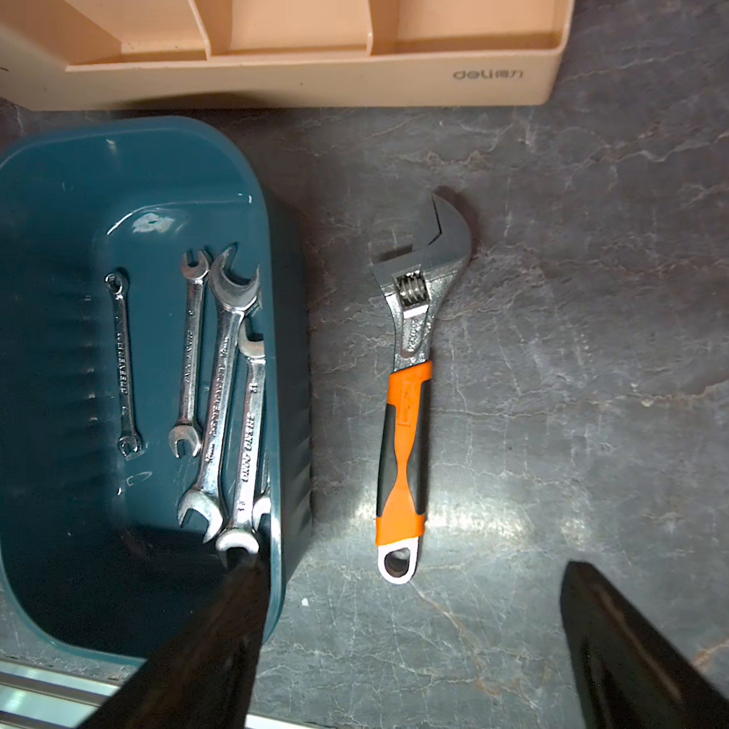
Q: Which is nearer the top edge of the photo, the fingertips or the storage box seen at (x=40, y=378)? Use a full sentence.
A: The storage box seen at (x=40, y=378) is nearer the top of the photo than the fingertips.
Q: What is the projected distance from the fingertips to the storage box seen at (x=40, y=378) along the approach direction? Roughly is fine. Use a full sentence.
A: In the gripper's forward direction, the gap from the tips to the storage box seen at (x=40, y=378) measures 14 centimetres.
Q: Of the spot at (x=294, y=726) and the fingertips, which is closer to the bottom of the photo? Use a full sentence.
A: The spot at (x=294, y=726) is nearer the bottom of the photo than the fingertips.
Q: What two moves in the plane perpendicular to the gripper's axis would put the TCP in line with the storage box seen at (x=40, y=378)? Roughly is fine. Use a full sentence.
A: The gripper should go 22 centimetres to the left and 3 centimetres down.
